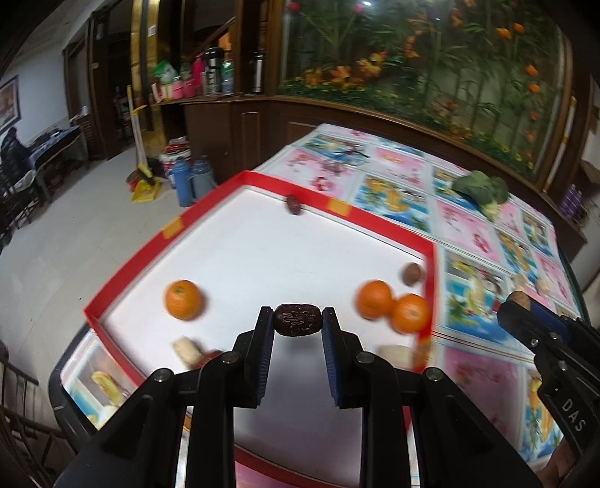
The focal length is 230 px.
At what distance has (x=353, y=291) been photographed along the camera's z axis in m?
0.211

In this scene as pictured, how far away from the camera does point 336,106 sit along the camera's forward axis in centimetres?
105.4

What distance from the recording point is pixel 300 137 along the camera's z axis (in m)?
1.274

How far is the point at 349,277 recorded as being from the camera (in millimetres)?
221

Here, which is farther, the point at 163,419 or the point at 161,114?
the point at 161,114

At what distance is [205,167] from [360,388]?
5.042ft

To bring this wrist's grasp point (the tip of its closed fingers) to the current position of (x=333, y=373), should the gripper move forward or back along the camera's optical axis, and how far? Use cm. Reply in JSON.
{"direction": "back", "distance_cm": 5.3}

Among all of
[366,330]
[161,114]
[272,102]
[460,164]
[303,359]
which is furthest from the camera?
[161,114]

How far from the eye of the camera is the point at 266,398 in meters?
0.137

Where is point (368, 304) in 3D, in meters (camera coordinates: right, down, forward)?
(0.056, 0.040, 0.176)

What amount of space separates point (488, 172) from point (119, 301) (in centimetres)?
152.0

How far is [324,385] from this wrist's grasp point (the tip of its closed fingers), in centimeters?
6.6

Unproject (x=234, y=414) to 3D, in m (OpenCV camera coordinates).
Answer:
(-0.043, 0.110, 0.126)

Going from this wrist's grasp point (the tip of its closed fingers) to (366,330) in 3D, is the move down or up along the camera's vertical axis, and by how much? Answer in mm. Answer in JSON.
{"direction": "down", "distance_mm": 30}

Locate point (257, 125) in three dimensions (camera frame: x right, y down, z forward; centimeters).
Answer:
(-24.7, -80.2, 127.1)

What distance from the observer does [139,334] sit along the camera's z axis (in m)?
0.153

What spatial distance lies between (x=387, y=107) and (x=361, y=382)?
4.480 feet

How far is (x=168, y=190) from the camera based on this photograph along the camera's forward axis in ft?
5.590

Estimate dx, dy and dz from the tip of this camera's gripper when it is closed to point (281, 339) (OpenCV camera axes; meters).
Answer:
(-0.012, 0.032, 0.040)

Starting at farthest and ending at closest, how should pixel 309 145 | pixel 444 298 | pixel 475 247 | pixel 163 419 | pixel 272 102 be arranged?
pixel 272 102 > pixel 309 145 > pixel 475 247 > pixel 444 298 > pixel 163 419

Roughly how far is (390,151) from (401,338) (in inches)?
18.03

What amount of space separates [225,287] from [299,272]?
0.231ft

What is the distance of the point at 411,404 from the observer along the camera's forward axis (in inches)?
2.39

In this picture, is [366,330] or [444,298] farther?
[444,298]

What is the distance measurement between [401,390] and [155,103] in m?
2.060

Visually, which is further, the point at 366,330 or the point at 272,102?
the point at 272,102

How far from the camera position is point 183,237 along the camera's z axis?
0.231 m
